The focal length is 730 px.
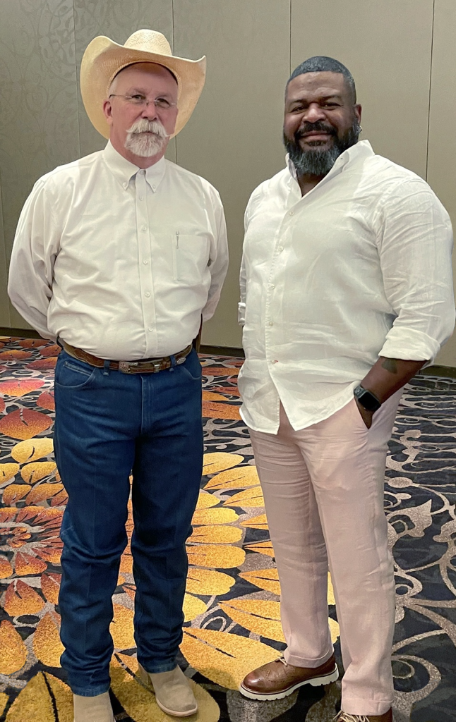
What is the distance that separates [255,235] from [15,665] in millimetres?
1438

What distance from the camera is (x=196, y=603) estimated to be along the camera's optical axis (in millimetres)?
2498

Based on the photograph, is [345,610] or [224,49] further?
[224,49]

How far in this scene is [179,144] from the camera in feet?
21.2

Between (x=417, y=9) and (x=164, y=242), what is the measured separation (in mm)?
4335

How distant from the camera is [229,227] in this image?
6453mm

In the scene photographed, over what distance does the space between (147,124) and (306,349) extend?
67cm

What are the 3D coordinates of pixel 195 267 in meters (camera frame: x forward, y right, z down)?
(1.90, -0.08, -0.25)

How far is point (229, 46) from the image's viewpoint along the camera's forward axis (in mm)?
6016

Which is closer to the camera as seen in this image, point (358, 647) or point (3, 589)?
point (358, 647)

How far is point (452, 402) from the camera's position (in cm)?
491

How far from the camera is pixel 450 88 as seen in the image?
526cm

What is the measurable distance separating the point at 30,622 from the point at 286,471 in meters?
1.09

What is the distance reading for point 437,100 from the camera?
5.33m

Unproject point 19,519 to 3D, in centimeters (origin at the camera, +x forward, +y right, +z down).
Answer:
(315, -90, 69)

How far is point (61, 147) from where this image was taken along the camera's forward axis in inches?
280

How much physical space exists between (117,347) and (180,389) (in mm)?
206

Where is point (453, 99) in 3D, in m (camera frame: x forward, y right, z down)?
(5.27, 1.63, -1.90)

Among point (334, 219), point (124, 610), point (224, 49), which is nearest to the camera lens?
point (334, 219)

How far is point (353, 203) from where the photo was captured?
1704 millimetres

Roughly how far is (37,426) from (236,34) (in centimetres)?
365

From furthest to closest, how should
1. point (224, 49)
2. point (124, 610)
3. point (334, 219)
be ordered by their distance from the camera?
point (224, 49)
point (124, 610)
point (334, 219)
